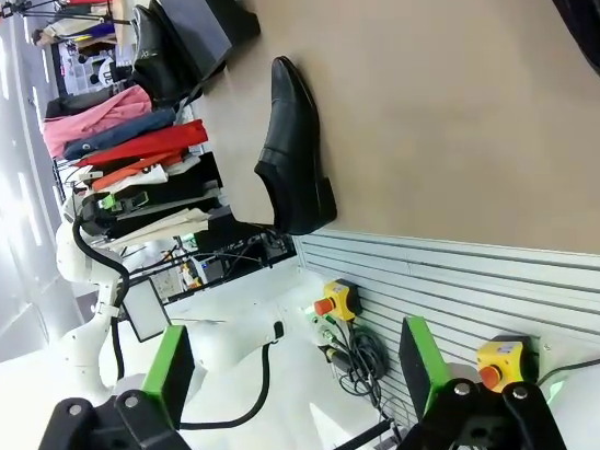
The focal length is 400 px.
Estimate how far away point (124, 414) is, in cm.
8.7
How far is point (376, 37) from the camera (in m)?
0.413
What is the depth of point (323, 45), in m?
0.505
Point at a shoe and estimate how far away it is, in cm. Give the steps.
Pixel: (290, 170)
Edges: (271, 66), (303, 233)
Apparent size = sqrt((303 - 271)^2 + (233 - 66)^2) = 170 px
Actual size: about 26.4 cm
Distance from the camera = focal length * actual size / apparent size = 400 * 26.4 / 170 = 62.1 cm
